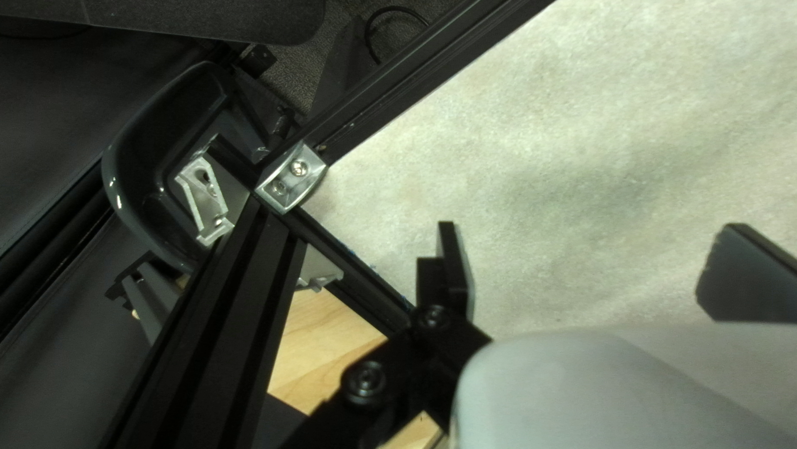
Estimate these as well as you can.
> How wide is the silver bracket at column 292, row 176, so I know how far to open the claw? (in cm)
About 2.3 cm
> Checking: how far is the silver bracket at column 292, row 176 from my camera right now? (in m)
About 0.226 m
